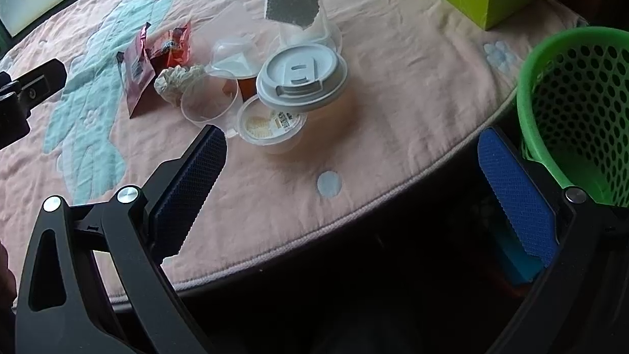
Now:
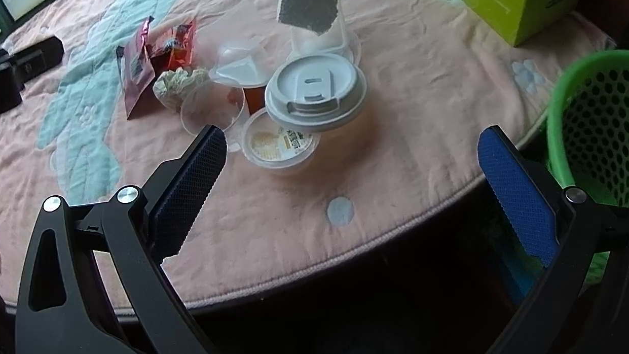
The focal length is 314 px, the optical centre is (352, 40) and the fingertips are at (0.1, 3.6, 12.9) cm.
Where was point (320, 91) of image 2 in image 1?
[305, 75]
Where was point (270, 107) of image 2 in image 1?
[261, 93]
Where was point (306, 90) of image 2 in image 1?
[292, 75]
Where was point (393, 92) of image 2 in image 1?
[373, 75]
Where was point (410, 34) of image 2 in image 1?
[389, 24]
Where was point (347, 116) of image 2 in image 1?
[330, 96]
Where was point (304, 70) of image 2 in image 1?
[291, 58]
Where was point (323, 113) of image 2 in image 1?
[308, 94]
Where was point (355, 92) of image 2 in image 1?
[336, 74]
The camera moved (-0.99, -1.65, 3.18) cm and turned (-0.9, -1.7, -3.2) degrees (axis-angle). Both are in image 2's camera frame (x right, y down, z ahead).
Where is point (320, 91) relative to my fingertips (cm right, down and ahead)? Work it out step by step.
In image 1: (305, 75)
Lens distortion: small
Without the rotation = (305, 75) rotated by (0.9, 1.7, 3.2) degrees = (313, 67)
Disparity in y = 67 − 91 = -24 px
Pixels from centre = 67 − 40 = 27 px
Depth = (focal length × move down − pixels from centre × move ahead) / disparity = (314 × (-1.65) − 27 × 3.18) / (-24) = (-518.1 − 85.86) / (-24) = -603.96 / (-24) = 25.2 cm
Right of the camera = (x − centre x) × depth / focal length = (320 − 352) × 25.2 / 314 = -2.6 cm
Down from the camera = (y − centre y) × depth / focal length = (91 − 40) × 25.2 / 314 = 4.1 cm
Offset = (right, down, depth) − fingertips = (-2.6, 4.1, 25.2) − (0.1, 3.6, 12.9) = (-2.7, 0.5, 12.3) cm
If I closed now, would that point be between the fingertips? no
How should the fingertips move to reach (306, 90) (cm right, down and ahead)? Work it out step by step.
In image 1: (292, 75)
Lens distortion: small
Without the rotation = (292, 75) rotated by (0.9, 1.7, 3.2) degrees = (300, 67)
Disparity in y = 67 − 90 = -23 px
Pixels from centre = 67 − 40 = 27 px
Depth = (focal length × move down − pixels from centre × move ahead) / disparity = (314 × (-1.65) − 27 × 3.18) / (-23) = (-518.1 − 85.86) / (-23) = -603.96 / (-23) = 26.3 cm
Right of the camera = (x − centre x) × depth / focal length = (306 − 352) × 26.3 / 314 = -3.9 cm
Down from the camera = (y − centre y) × depth / focal length = (90 − 40) × 26.3 / 314 = 4.2 cm
Offset = (right, down, depth) − fingertips = (-3.9, 4.2, 26.3) − (0.1, 3.6, 12.9) = (-4.0, 0.6, 13.4) cm
If I closed now, would that point be between the fingertips? no
